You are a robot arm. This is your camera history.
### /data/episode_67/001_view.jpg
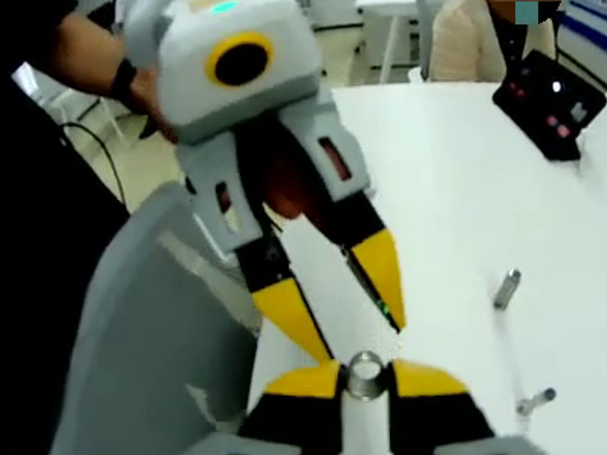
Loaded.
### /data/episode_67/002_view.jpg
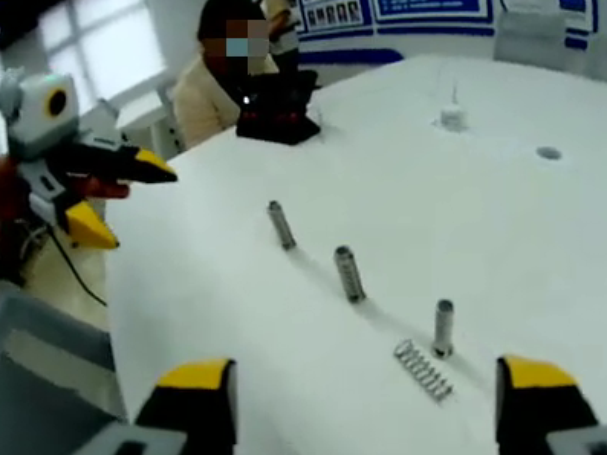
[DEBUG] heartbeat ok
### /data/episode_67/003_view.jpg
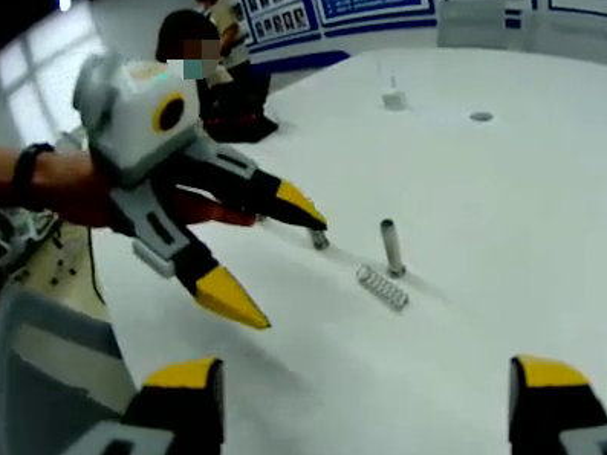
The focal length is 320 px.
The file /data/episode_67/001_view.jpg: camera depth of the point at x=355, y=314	0.311 m
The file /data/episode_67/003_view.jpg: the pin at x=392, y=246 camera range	0.249 m
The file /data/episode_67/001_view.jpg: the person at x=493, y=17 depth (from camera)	0.555 m
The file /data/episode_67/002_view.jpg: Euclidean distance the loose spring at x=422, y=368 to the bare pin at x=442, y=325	0.045 m
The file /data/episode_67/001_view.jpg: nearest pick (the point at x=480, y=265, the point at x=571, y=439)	the point at x=571, y=439
